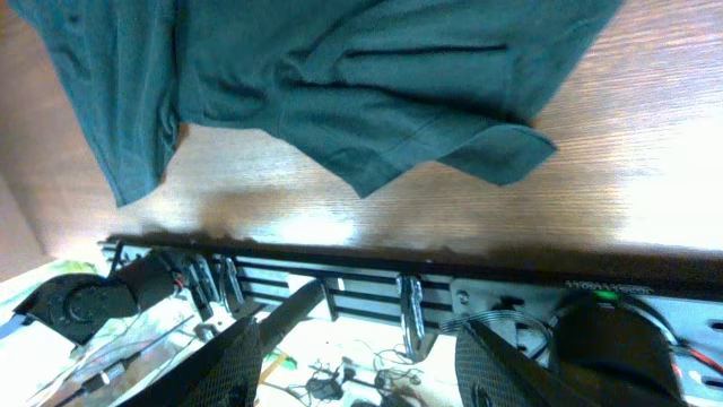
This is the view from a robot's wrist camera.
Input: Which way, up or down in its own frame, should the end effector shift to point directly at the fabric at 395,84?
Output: up
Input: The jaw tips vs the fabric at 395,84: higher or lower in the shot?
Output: lower
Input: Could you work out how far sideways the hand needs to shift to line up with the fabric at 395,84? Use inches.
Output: right 1.0
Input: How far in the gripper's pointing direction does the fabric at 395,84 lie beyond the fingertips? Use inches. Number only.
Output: 8.1
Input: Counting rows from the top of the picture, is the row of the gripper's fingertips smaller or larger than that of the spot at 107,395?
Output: smaller
